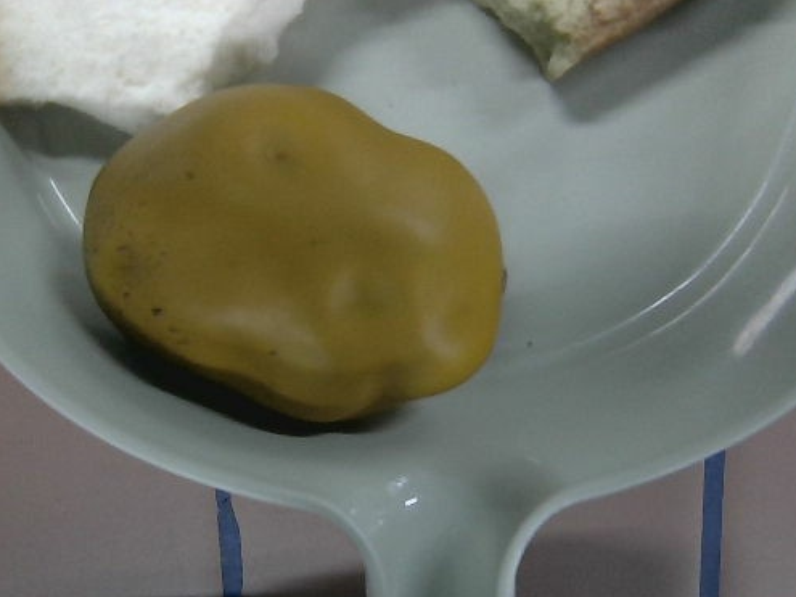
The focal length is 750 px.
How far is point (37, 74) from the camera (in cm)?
17.3
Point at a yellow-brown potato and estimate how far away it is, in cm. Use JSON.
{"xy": [298, 250], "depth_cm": 14.2}
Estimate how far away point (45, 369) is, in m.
0.142
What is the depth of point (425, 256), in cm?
14.6
